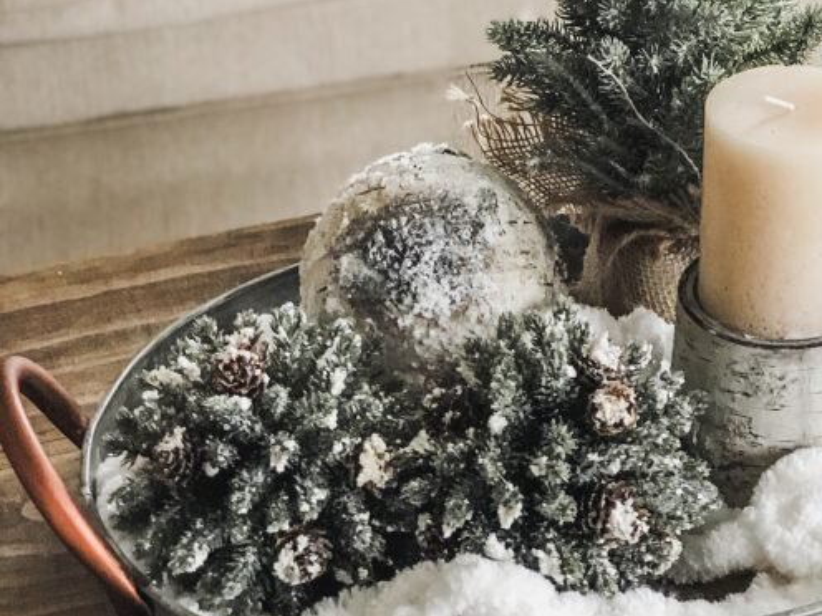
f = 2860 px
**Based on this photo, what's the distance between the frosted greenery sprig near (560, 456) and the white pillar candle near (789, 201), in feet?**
0.5 feet

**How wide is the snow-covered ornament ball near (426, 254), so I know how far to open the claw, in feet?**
0.4 feet

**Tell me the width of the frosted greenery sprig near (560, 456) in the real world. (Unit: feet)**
0.4 feet

